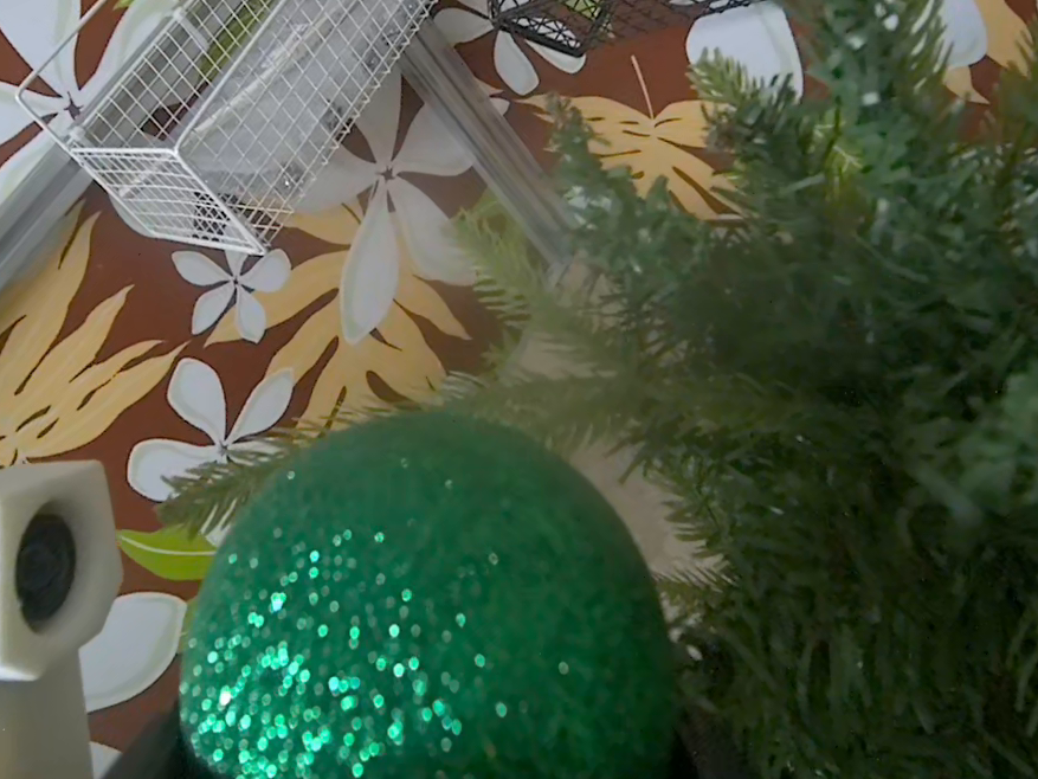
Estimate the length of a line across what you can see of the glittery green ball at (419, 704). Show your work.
Actual size ≈ 5.0 cm
Edges: (202, 764), (667, 636)
Size in the image = √((667 − 202)² + (764 − 636)²) = 482 px
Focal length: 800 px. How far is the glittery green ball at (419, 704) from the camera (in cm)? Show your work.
Distance = focal length × actual size / size in the image = 800 × 5.0 / 482 = 8.3 cm
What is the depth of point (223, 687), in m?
0.083
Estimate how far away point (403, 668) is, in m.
0.078
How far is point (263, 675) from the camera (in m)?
0.081
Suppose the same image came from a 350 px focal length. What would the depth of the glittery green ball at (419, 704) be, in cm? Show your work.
Distance = focal length × actual size / size in the image = 350 × 5.0 / 482 = 3.6 cm
